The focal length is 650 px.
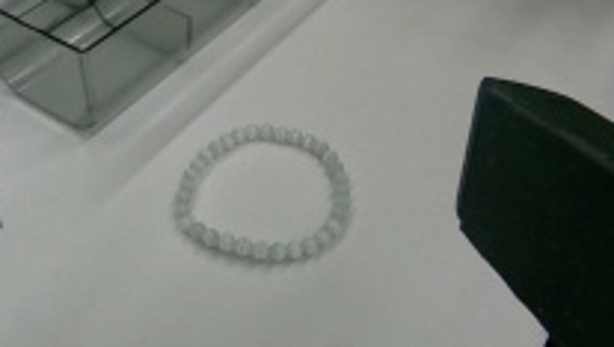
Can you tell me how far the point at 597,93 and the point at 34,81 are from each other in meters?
0.236

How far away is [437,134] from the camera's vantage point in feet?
0.886

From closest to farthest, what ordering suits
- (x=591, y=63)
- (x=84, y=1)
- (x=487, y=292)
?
(x=487, y=292)
(x=84, y=1)
(x=591, y=63)

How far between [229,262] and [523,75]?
0.164m

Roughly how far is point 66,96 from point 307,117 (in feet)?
0.321

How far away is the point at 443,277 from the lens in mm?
223

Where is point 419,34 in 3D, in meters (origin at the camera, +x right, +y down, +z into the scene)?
(0.052, -0.066, 0.318)

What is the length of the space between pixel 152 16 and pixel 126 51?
0.058 feet

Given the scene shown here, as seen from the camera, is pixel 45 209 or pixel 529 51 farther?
pixel 529 51

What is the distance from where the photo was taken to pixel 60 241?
214 millimetres

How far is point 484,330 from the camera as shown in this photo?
211 mm

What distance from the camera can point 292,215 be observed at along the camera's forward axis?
234 mm

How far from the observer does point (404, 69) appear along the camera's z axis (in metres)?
0.298

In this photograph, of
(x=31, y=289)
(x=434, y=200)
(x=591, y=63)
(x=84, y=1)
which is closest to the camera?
(x=31, y=289)

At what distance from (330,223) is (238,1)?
13.2cm

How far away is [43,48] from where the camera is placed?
0.737ft

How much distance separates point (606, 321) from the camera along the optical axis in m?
0.088

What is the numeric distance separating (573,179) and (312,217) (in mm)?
148

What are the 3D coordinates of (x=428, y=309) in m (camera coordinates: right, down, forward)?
(0.036, 0.042, 0.214)

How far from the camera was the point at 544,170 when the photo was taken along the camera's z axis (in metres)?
0.096

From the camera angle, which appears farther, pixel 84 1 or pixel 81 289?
pixel 84 1

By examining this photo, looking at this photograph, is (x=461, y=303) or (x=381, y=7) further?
(x=381, y=7)

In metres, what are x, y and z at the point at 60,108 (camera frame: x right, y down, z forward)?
(-0.099, -0.026, 0.246)
